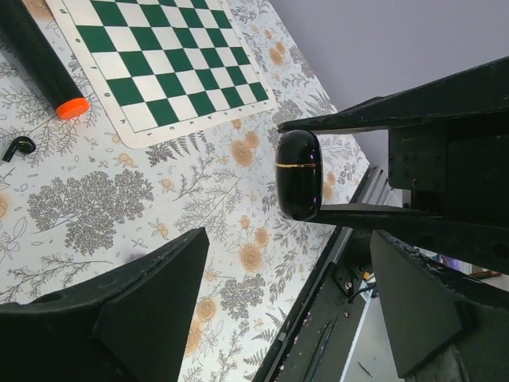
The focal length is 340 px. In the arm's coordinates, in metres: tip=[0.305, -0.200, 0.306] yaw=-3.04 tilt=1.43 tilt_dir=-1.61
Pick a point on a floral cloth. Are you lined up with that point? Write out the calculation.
Floral cloth: at (66, 211)
Going straight down, the gripper lands at: (77, 314)
Gap right in the picture ≈ -0.039 m
Gap up in the picture ≈ 0.098 m
Picture right, in the arm's axes = (cos(yaw), sin(yaw)) = (cos(-3.04), sin(-3.04)) = (-0.995, -0.101)
Picture up, in the arm's axes = (-sin(yaw), cos(yaw)) = (0.101, -0.995)
Move = gap right × picture right + gap up × picture up = -0.039 × (-0.995, -0.101) + 0.098 × (0.101, -0.995) = (0.049, -0.094) m
New position = tip + move = (0.305, -0.200) + (0.049, -0.094) = (0.354, -0.294) m
Length of the move = √(0.049² + (-0.094)²) = 0.106 m
Lined up (within 0.02 m)? 0.106 ≥ 0.02, so no
